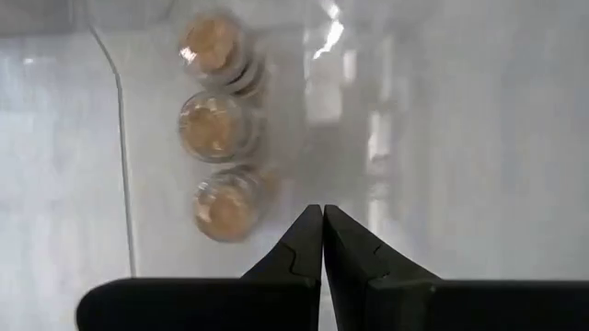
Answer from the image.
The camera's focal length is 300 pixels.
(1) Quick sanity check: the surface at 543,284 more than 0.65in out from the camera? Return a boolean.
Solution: true
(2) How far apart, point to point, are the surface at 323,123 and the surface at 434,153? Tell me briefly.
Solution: Roughly 3.1in in a straight line.
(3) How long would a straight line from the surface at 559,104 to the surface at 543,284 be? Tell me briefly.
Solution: ~8.5in
